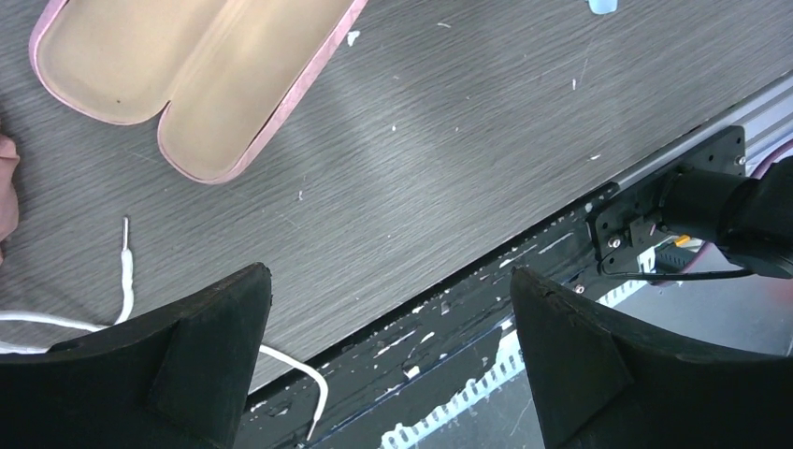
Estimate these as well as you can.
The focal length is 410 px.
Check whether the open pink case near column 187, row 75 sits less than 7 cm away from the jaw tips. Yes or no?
No
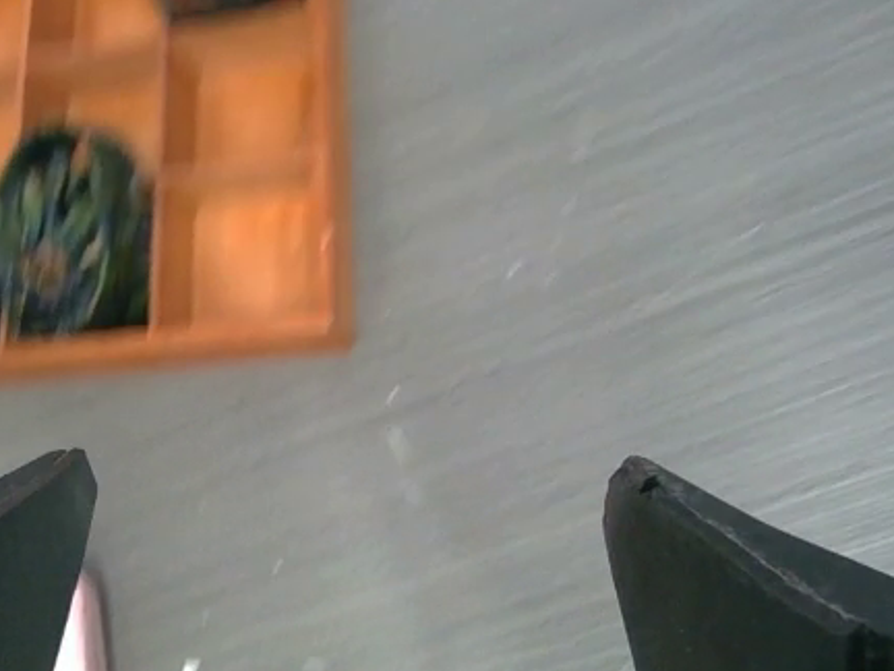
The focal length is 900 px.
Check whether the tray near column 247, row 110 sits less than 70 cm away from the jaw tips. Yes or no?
Yes
